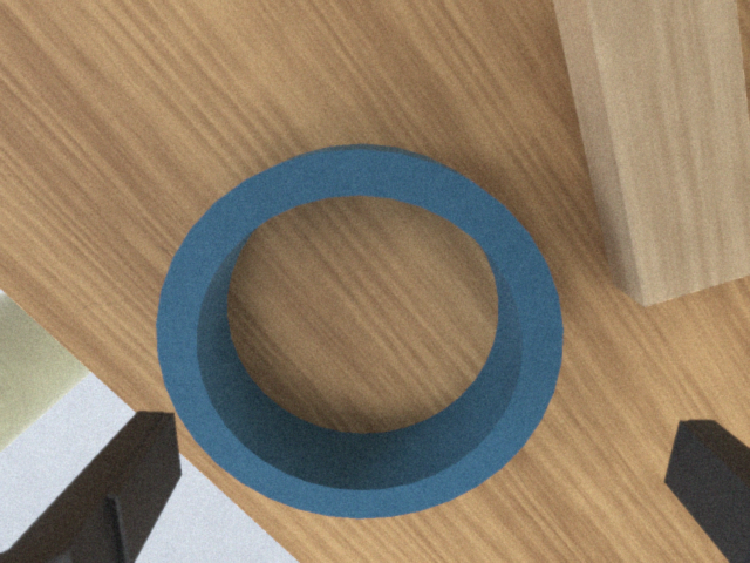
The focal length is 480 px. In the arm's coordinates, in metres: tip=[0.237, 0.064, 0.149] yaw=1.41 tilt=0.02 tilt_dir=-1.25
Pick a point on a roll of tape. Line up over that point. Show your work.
Roll of tape: pixel (328, 455)
Spot straight below the gripper: (406, 312)
Gap right in the image ≈ -0.021 m
Gap up in the image ≈ -0.039 m
Image right, in the arm's axes = (cos(yaw), sin(yaw)) = (cos(1.41), sin(1.41)) = (0.160, 0.987)
Image up, in the arm's axes = (-sin(yaw), cos(yaw)) = (-0.987, 0.160)
Move = gap right × image right + gap up × image up = -0.021 × (0.160, 0.987) + (-0.039) × (-0.987, 0.160) = (0.035, -0.027) m
Goal = tip + move = (0.237, 0.064) + (0.035, -0.027) = (0.272, 0.037) m
Distance to move = √(0.035² + (-0.027)²) = 0.044 m
Lined up to begin with (within 0.02 m)? 0.044 ≥ 0.02, so no
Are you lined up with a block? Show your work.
Block: pixel (663, 138)
Spot straight below the gripper: (406, 312)
Gap right in the image ≈ 0.052 m
Gap up in the image ≈ 0.048 m
Image right, in the arm's axes = (cos(yaw), sin(yaw)) = (cos(1.41), sin(1.41)) = (0.160, 0.987)
Image up, in the arm's axes = (-sin(yaw), cos(yaw)) = (-0.987, 0.160)
Move = gap right × image right + gap up × image up = 0.052 × (0.160, 0.987) + 0.048 × (-0.987, 0.160) = (-0.039, 0.059) m
Goal = tip + move = (0.237, 0.064) + (-0.039, 0.059) = (0.198, 0.123) m
Distance to move = √((-0.039)² + 0.059²) = 0.071 m
Lined up (within 0.02 m)? 0.071 ≥ 0.02, so no
